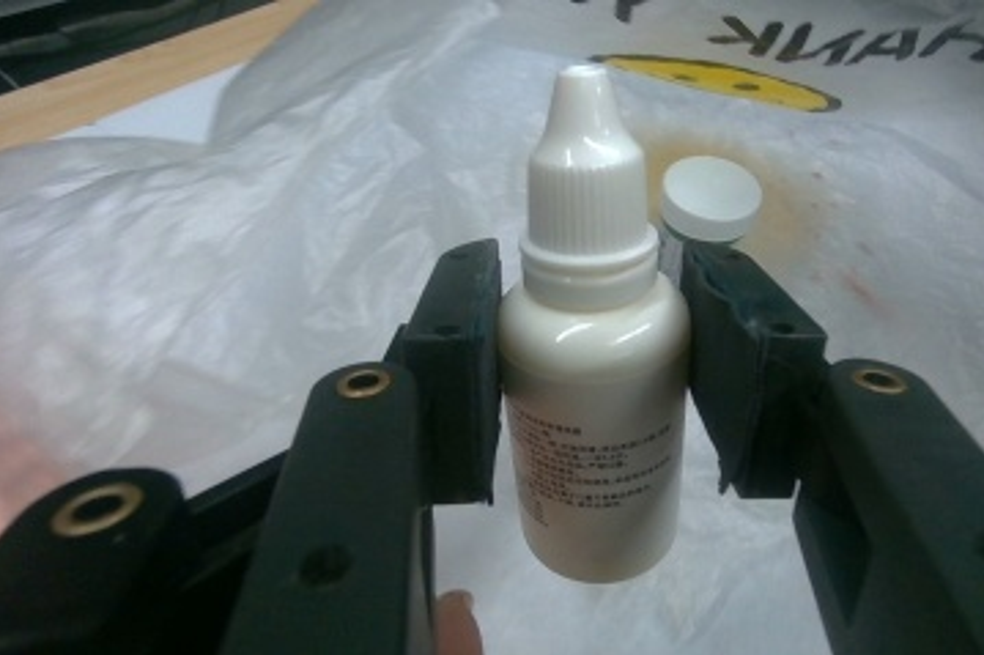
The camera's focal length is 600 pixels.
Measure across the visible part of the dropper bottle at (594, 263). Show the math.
Real size ≈ 9.1 cm
Opposite edges: (594, 67), (594, 582)
Size in the image = 582 - 67 = 515 px
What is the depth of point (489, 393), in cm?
8.7
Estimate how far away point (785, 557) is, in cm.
20.3
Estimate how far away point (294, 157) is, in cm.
30.0
